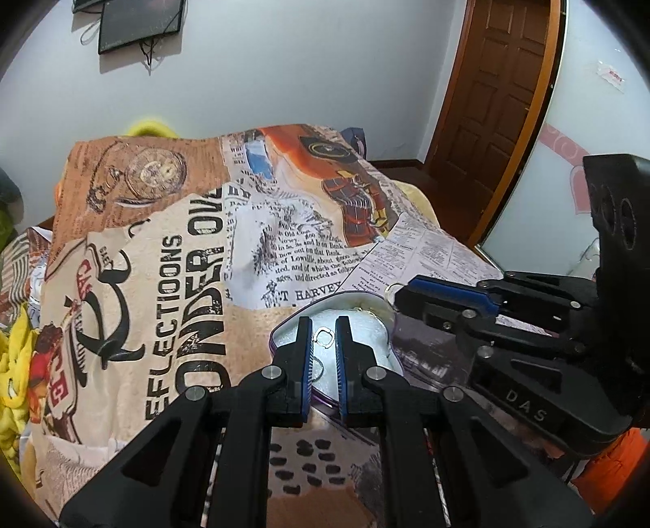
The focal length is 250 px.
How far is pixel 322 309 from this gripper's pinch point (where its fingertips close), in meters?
0.071

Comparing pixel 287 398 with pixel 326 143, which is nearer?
pixel 287 398

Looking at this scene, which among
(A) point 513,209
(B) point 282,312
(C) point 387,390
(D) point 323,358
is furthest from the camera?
(A) point 513,209

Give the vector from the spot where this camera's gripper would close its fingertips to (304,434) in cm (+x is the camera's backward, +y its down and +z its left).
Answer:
(-1.4, 8.7, 1.5)

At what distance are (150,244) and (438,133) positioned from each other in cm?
216.6

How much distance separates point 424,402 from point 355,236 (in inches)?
10.63

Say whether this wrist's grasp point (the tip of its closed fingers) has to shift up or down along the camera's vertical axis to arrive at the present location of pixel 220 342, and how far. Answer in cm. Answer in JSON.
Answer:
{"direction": "down", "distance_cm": 2.4}

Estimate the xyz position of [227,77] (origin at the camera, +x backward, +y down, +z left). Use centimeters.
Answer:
(-90.1, -89.6, 47.6)

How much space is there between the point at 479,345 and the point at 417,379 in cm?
11.3

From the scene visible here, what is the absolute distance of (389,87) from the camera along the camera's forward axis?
1.381 m

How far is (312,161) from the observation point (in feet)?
1.787

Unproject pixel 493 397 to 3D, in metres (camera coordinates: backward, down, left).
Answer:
(-0.066, 0.050, -0.061)

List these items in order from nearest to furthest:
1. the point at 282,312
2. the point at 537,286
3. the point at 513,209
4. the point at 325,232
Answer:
the point at 537,286
the point at 282,312
the point at 325,232
the point at 513,209

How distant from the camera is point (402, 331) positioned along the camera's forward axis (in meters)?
0.216

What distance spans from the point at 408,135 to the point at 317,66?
1.034 m

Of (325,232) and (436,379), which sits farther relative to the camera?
(325,232)

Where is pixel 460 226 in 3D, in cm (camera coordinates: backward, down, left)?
(-153.6, -24.5, -92.9)

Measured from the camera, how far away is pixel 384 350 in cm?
17.4

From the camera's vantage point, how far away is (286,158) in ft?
1.713

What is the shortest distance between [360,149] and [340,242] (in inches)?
47.30

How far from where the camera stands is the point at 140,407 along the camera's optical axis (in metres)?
0.112

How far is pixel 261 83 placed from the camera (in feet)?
3.324

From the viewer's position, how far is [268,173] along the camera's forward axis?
19.81 inches

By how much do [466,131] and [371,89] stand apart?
0.806 meters

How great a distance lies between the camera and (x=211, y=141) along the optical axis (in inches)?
24.36

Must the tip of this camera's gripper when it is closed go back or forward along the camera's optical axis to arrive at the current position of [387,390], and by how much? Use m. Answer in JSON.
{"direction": "back", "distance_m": 0.061}

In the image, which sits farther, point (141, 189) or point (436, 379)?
point (141, 189)
